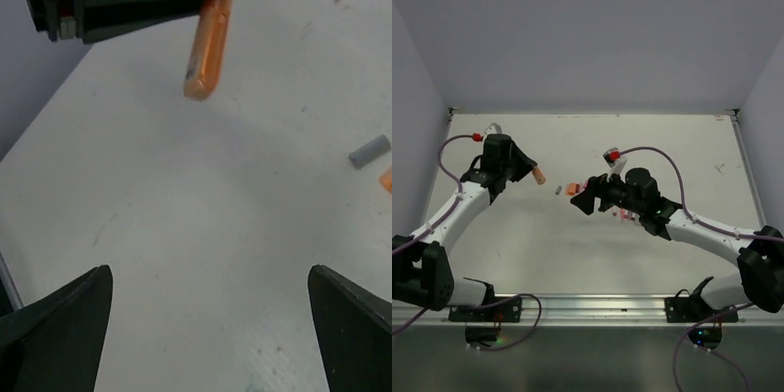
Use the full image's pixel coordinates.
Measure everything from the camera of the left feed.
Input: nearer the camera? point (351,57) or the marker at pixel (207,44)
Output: the marker at pixel (207,44)
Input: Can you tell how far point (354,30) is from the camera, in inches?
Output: 14.6 inches
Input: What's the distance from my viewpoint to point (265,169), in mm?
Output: 365 millimeters
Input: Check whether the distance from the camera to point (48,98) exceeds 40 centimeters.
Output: yes
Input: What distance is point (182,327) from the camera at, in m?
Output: 0.350 meters
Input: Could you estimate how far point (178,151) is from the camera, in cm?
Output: 43.0 centimeters
